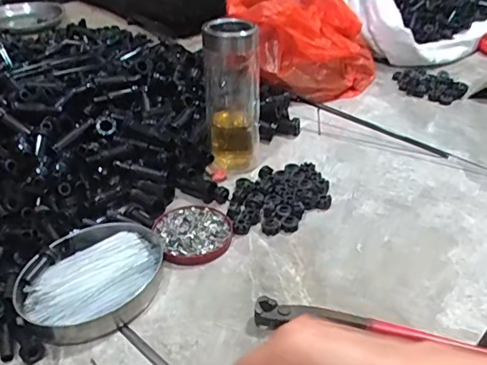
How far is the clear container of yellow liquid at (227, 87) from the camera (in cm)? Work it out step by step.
Edge pixels: (230, 17), (234, 174)
Physical size ≈ 18.7 cm
Size in pixels = √((234 − 230)² + (174 − 17)²) = 157 px
Focal length ≈ 500 px
Depth = focal length × physical size ÷ size in pixels = 500 × 18.7 ÷ 157 = 59.6 cm
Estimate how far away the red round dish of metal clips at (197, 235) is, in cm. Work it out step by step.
Edge pixels: (152, 229), (232, 229)
Physical size ≈ 8.4 cm
Size in pixels = 232 − 152 = 80 px
Depth = focal length × physical size ÷ size in pixels = 500 × 8.4 ÷ 80 = 52.5 cm
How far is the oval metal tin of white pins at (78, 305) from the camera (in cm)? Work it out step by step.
Edge pixels: (19, 315), (162, 244)
Physical size ≈ 14.8 cm
Size in pixels = √((162 − 19)² + (315 − 244)²) = 160 px
Depth = focal length × physical size ÷ size in pixels = 500 × 14.8 ÷ 160 = 46.2 cm
